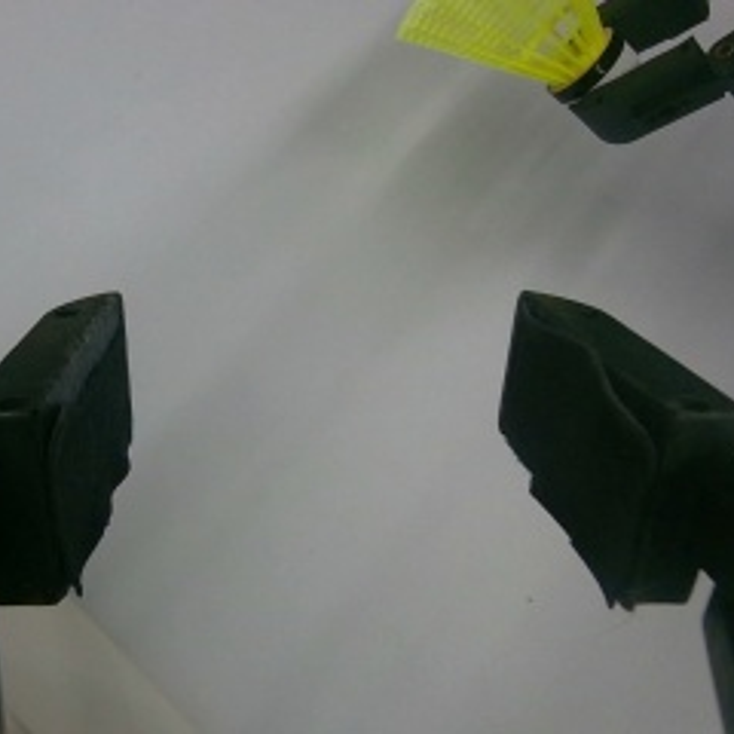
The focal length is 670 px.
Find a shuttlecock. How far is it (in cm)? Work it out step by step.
Location: (539, 38)
Endpoints: (417, 45), (607, 45)
Span in the image = 607 - 417 = 190 px
Physical span: about 6.6 cm
Distance = focal length * physical span / span in the image = 670 * 6.6 / 190 = 23.3 cm
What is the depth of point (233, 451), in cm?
24.9
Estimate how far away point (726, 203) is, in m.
0.300
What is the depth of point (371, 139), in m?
0.299
